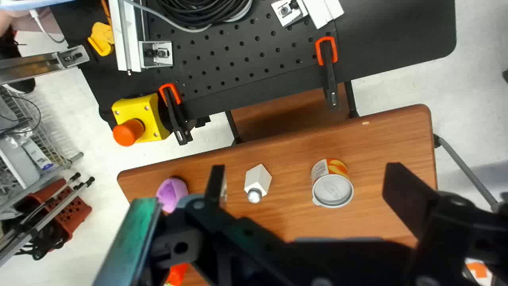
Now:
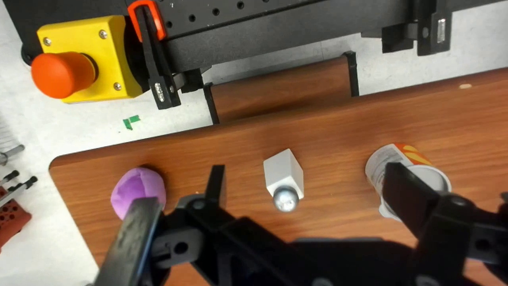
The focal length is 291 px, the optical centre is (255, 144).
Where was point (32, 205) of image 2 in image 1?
[91, 200]
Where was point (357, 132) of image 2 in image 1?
[303, 152]
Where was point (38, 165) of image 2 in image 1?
[94, 168]
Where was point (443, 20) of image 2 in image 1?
[334, 93]
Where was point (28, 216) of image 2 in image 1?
[89, 208]
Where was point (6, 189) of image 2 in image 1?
[72, 188]
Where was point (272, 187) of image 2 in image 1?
[246, 189]
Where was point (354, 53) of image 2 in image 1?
hidden
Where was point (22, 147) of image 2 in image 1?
[81, 154]
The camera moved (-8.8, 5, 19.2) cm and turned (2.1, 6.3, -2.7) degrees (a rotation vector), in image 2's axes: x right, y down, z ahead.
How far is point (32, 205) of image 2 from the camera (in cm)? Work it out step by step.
In image 1: (91, 200)
Lens distortion: small
Without the rotation = (91, 200) rotated by (-2.1, -6.3, 2.7) degrees = (41, 206)
Parallax in x = 41 - 32 = 9 px, too small to triangulate
Depth ~ 153.3 cm
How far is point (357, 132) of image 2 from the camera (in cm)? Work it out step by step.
In image 1: (303, 152)
Lens distortion: small
Without the rotation = (303, 152) rotated by (-2.1, -6.3, 2.7) degrees = (270, 164)
Parallax in x = 270 - 357 = -87 px
Pixels from centre = 270 - 255 = 15 px
Depth = (focal length * move right - pixels from centre * move ahead) / parallax = (291 * (-8.8) - 15 * 19.2) / (-87) = (-2560.8 - 288) / (-87) = -2848.8 / (-87) = 32.7 cm
